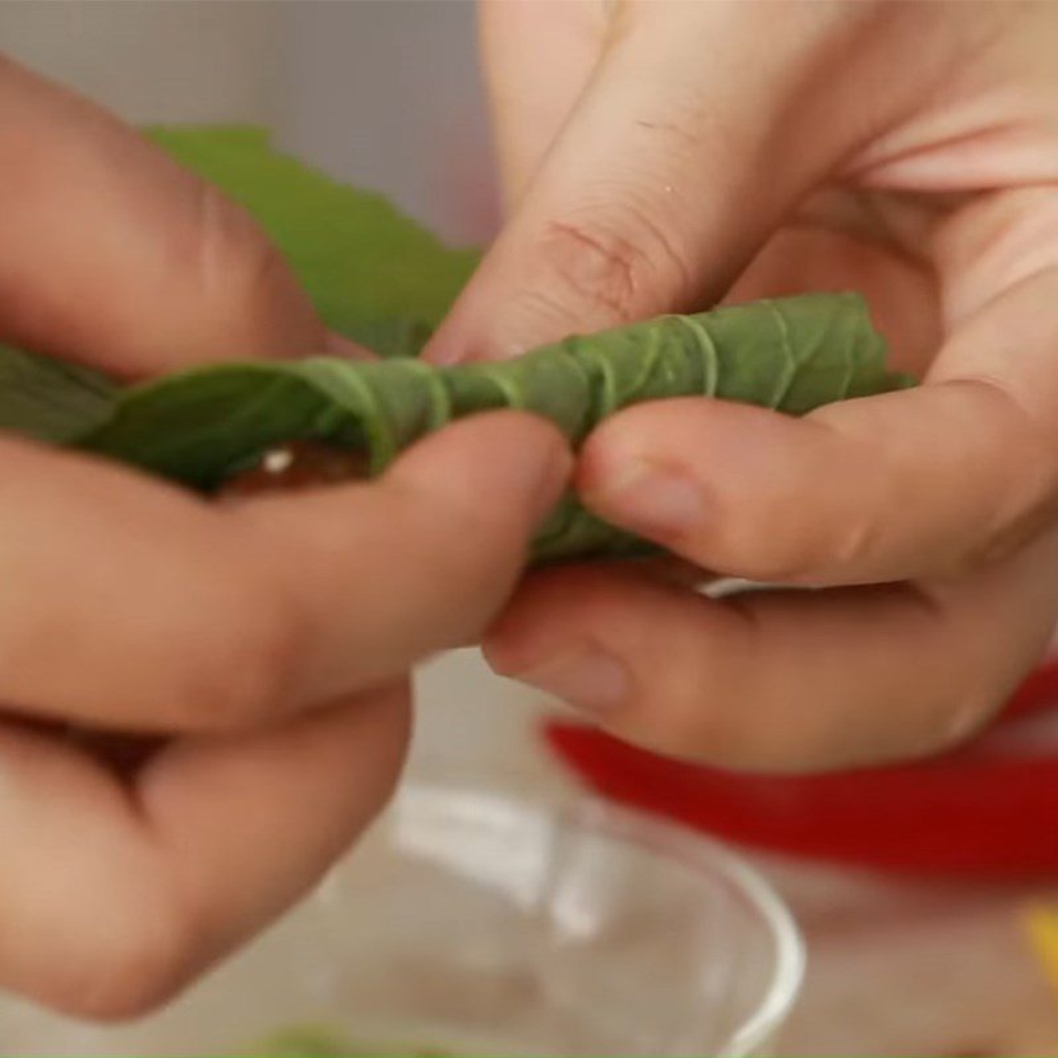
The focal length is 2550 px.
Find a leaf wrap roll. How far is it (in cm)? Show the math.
Position in the image: (536, 380)
Opposite edges: (80, 439), (880, 353)
Apparent size = sqrt((880 - 80)^2 + (439 - 353)^2) = 805 px
Real size ≈ 6.9 cm
Depth = focal length * real size / apparent size = 2550 * 6.9 / 805 = 21.9 cm
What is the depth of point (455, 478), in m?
0.204
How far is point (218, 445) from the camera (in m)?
0.210
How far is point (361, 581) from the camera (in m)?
0.200
